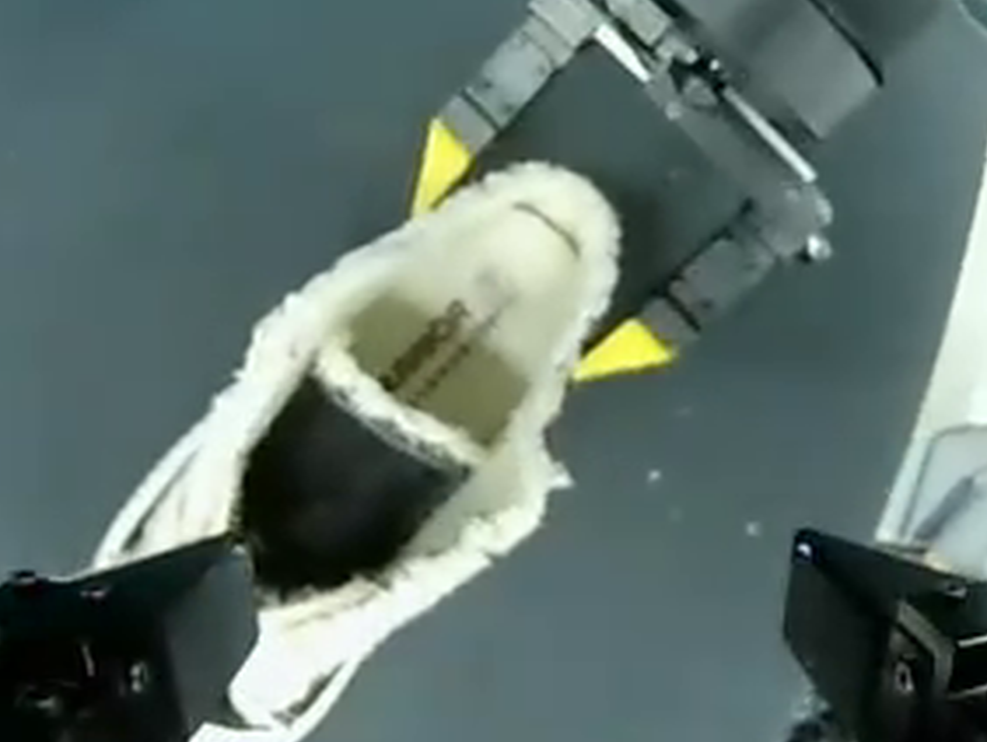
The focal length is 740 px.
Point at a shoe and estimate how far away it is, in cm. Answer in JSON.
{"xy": [376, 460], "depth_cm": 19.5}
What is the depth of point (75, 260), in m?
0.26
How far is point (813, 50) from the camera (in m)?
0.20
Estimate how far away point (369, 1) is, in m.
0.31
